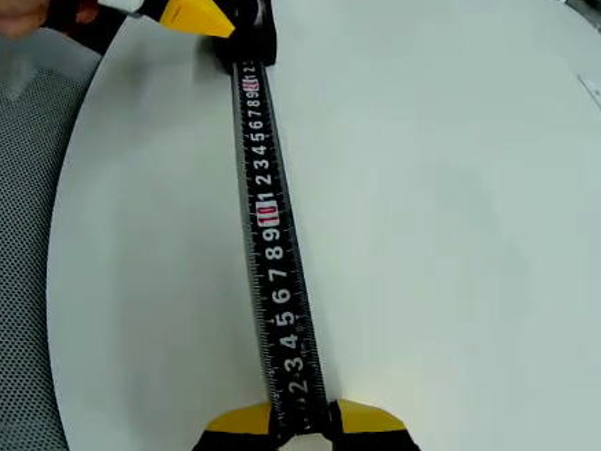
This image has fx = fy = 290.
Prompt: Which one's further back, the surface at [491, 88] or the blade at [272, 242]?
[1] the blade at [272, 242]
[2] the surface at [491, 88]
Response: [2] the surface at [491, 88]

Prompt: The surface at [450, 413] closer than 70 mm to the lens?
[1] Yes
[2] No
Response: [2] No

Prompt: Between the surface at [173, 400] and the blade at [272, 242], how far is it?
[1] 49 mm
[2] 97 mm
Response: [2] 97 mm

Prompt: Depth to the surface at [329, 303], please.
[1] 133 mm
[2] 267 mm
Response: [1] 133 mm

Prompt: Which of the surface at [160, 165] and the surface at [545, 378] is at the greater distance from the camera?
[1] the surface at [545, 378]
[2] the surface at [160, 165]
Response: [2] the surface at [160, 165]

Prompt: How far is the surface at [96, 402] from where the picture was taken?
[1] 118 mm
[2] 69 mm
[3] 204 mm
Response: [1] 118 mm

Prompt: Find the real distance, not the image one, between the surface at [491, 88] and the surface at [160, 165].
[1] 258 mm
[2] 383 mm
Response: [1] 258 mm

